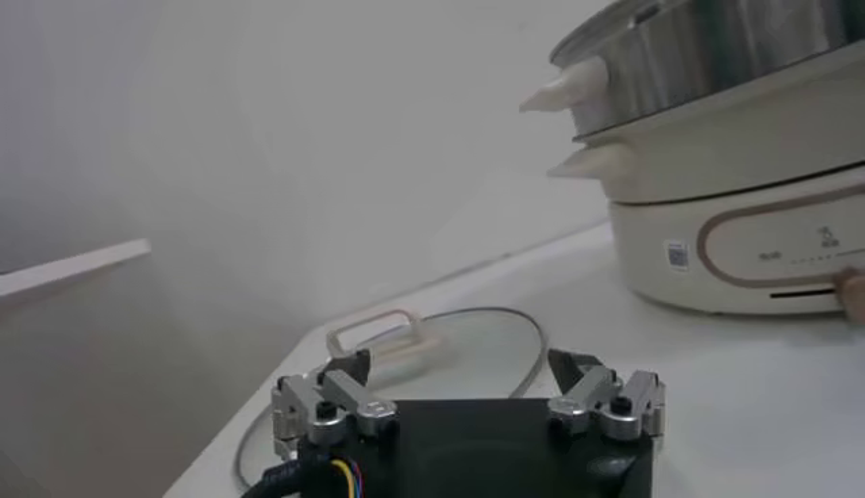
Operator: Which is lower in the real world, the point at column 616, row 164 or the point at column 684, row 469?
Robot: It's the point at column 684, row 469.
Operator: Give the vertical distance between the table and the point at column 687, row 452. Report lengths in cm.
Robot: Its height is 0.0 centimeters.
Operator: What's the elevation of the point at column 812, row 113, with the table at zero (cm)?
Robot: It's 12.3 centimeters up.
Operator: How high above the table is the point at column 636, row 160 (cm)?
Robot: Its height is 12.2 centimeters.
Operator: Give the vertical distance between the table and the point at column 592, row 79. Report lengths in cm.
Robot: It's 18.4 centimeters up.
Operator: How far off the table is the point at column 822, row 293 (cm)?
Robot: Its height is 2.6 centimeters.
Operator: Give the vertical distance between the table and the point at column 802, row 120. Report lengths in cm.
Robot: It's 12.1 centimeters up.
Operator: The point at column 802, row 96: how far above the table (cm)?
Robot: It's 13.3 centimeters up.
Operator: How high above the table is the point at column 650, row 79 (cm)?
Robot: It's 17.0 centimeters up.
